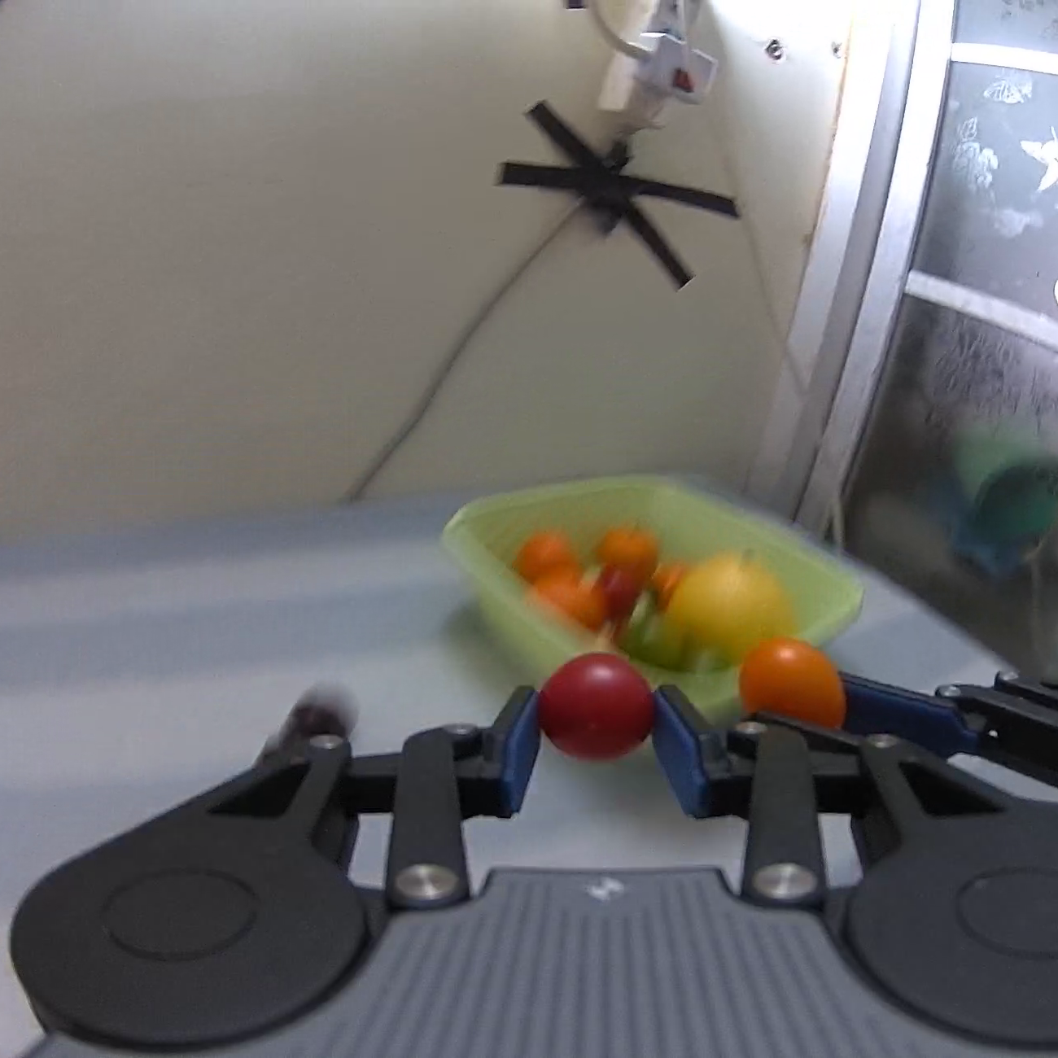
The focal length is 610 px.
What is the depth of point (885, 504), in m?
0.59
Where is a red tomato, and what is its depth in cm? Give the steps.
Location: (596, 706)
Edge pixels: (596, 653), (596, 760)
Size in pixels = 760 − 653 = 107 px
Actual size ≈ 2.6 cm
Distance = focal length × actual size ÷ size in pixels = 610 × 2.6 ÷ 107 = 14.8 cm
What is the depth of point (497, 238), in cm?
39.2
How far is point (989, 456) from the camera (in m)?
0.48
